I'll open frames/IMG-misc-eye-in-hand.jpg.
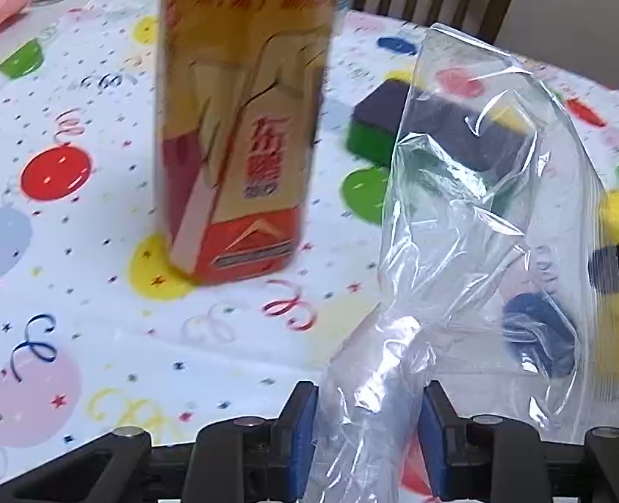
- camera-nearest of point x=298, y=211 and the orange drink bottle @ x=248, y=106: The orange drink bottle @ x=248, y=106
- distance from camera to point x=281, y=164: 21.0 cm
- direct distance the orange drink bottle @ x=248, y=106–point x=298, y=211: 6.2 cm
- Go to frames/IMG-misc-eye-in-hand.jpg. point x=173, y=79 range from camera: 18.4 cm
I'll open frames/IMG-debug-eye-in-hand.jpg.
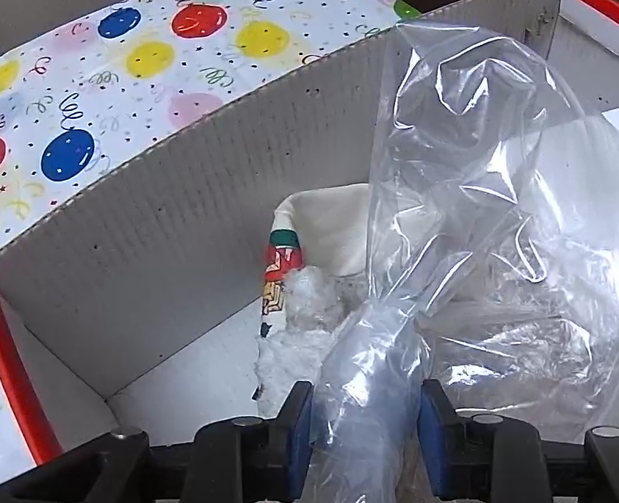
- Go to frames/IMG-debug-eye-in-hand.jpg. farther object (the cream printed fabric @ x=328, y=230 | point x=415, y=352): The cream printed fabric @ x=328, y=230
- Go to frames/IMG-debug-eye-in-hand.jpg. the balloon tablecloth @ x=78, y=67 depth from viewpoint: 37.8 cm
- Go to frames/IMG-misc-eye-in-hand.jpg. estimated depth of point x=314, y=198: 30.0 cm
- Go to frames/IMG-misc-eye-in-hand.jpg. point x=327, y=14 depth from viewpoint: 18.0 cm
